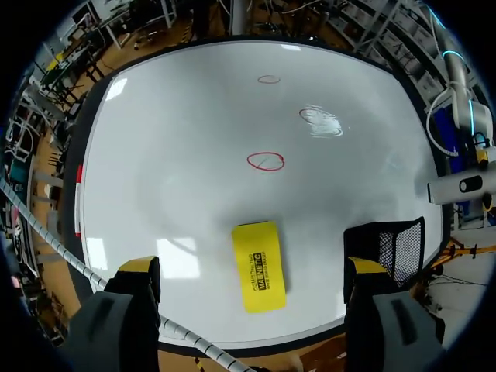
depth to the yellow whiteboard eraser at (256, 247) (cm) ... 16.6
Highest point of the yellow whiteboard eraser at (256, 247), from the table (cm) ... 2.6
